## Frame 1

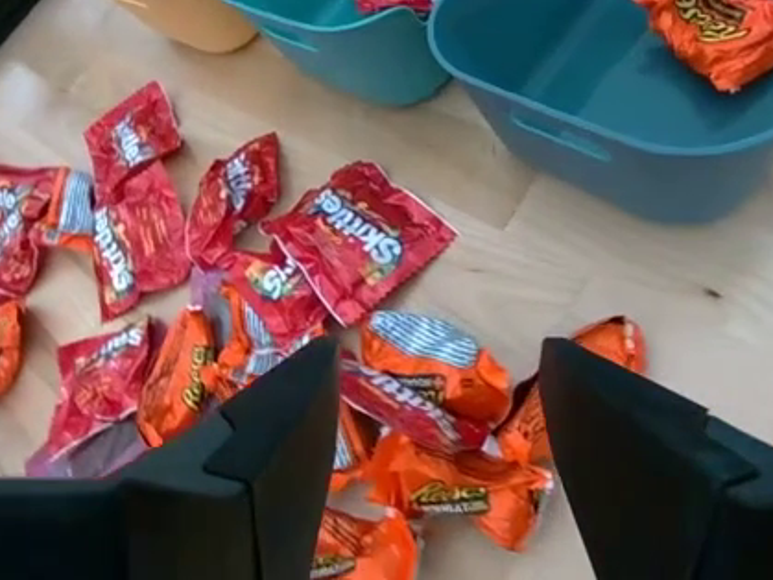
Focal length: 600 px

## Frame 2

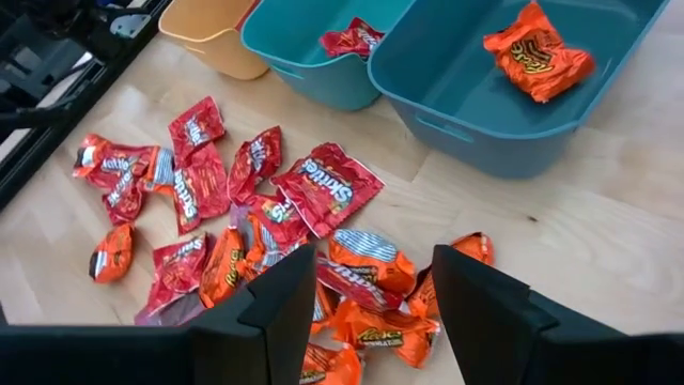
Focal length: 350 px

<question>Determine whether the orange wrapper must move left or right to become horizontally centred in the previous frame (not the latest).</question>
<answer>left</answer>
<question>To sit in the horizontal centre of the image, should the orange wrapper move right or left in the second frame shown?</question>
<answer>left</answer>
